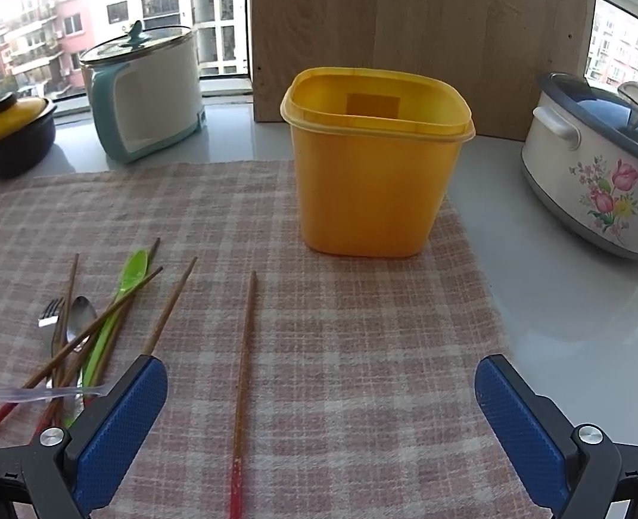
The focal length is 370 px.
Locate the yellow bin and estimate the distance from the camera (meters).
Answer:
(374, 165), 0.250 meters

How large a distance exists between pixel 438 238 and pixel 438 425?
0.621ft

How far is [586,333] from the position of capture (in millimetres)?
278

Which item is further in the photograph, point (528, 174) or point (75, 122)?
point (75, 122)

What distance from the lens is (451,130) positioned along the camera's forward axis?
0.745 ft

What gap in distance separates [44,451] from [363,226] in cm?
27.2

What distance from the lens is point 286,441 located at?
220 mm

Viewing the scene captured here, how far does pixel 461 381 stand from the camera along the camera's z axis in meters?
0.25

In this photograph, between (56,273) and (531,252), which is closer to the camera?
(56,273)

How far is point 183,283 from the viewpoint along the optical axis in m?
0.29

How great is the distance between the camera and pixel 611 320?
0.29 metres

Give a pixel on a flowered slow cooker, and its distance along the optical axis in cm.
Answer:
(615,165), 27.4 cm

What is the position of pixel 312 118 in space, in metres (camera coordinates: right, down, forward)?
(-0.004, -0.093, 0.230)

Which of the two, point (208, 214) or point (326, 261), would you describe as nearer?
point (326, 261)

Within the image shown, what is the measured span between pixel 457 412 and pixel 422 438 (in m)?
0.03

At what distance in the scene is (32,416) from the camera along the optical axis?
8.08 inches

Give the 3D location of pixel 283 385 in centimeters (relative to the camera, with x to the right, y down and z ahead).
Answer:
(-2.5, 8.9, 24.8)

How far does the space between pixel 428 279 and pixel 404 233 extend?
49 mm

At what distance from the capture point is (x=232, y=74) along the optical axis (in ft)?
1.95
